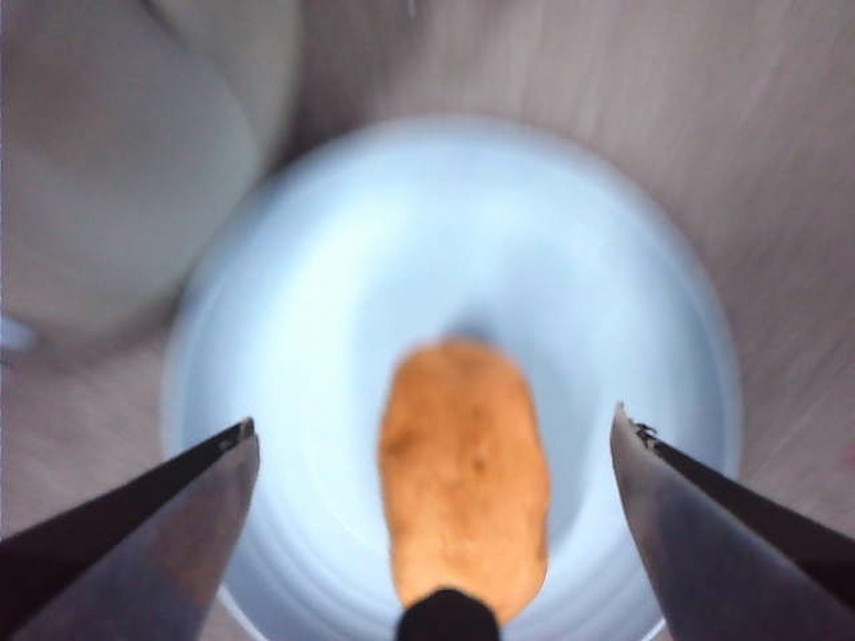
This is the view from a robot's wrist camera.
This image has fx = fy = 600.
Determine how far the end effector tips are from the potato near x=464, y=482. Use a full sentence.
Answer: The gap from the gripper tips to the potato near x=464, y=482 is around 4.7 cm.
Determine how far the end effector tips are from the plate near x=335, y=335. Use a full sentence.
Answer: The gap from the gripper tips to the plate near x=335, y=335 is around 11.2 cm.
